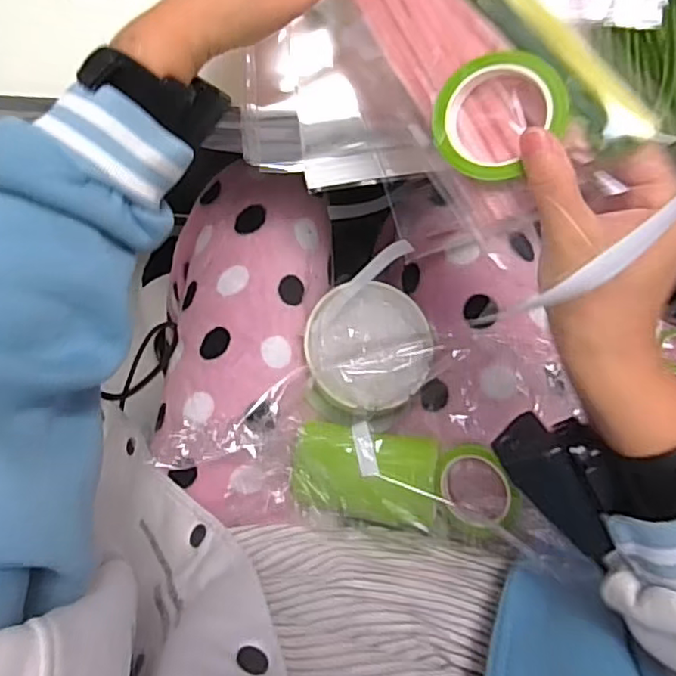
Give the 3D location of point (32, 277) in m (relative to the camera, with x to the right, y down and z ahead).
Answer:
(-0.137, -0.027, 0.253)

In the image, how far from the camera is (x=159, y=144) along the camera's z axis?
27.4cm

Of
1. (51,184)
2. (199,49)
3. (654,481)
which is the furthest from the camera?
(654,481)

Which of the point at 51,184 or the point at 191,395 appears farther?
the point at 191,395

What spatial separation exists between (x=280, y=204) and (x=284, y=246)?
1.46 inches

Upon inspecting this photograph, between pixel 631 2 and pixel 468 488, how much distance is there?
354 mm

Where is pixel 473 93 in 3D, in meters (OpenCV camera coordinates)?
(0.066, -0.124, 0.295)

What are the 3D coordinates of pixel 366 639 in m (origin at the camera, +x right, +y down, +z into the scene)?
(0.010, 0.165, 0.398)

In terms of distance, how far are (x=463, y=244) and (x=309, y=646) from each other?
294 mm

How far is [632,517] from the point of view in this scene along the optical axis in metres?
0.32

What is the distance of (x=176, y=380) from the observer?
50.0 centimetres

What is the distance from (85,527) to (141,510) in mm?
230

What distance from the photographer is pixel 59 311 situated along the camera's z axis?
0.887 ft

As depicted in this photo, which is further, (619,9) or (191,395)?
(191,395)

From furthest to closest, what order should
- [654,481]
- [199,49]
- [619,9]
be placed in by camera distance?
[619,9]
[654,481]
[199,49]

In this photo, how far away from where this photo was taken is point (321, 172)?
0.39 m

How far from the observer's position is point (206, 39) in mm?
275

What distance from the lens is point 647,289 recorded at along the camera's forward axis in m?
0.28

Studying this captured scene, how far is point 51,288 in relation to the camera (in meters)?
0.26

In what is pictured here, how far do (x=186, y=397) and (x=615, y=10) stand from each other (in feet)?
1.34

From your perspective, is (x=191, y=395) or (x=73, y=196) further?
(x=191, y=395)

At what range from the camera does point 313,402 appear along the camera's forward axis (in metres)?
0.51

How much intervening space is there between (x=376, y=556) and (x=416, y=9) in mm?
353
